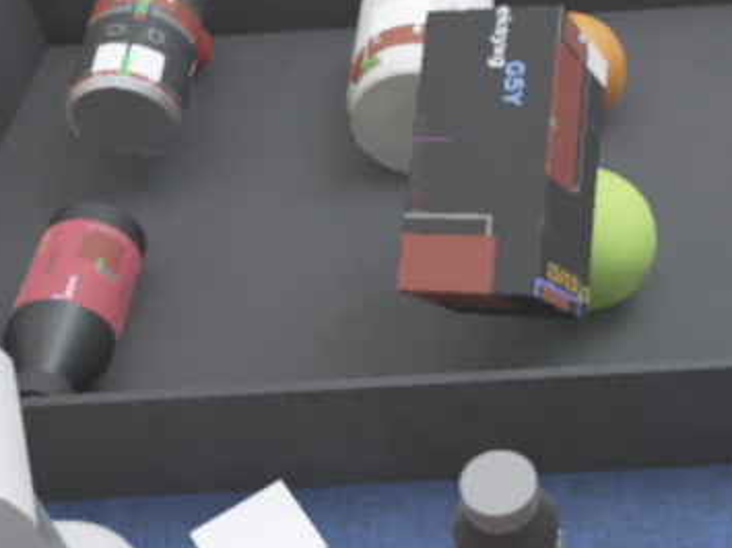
What distance is the can at (139, 56) from the camera at? 71.1 cm
What distance is point (273, 503) from the camera at? 53.4 cm
What distance is point (398, 474) from the camera at? 57.6 cm
What distance is point (229, 441) from the camera at? 56.6 cm
What distance is point (700, 5) from the camera at? 81.7 cm
What distance is point (506, 443) from the camera at? 55.2 cm
closer to camera: point (572, 60) or point (104, 217)? point (572, 60)
